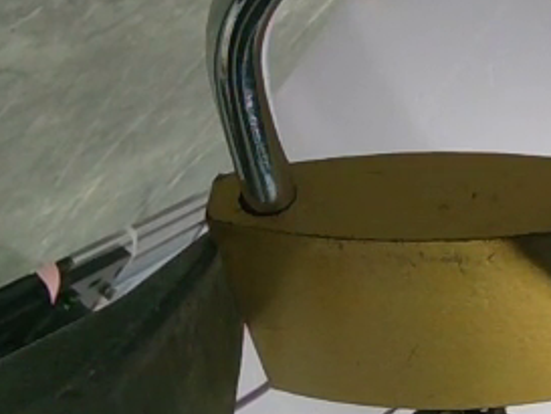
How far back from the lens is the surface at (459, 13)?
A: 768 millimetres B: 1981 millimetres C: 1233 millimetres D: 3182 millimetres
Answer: A: 768 millimetres
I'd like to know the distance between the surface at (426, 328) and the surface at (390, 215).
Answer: 19 millimetres
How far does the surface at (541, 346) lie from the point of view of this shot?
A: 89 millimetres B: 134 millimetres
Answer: B: 134 millimetres
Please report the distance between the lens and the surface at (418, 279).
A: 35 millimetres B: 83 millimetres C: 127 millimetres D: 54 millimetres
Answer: C: 127 millimetres
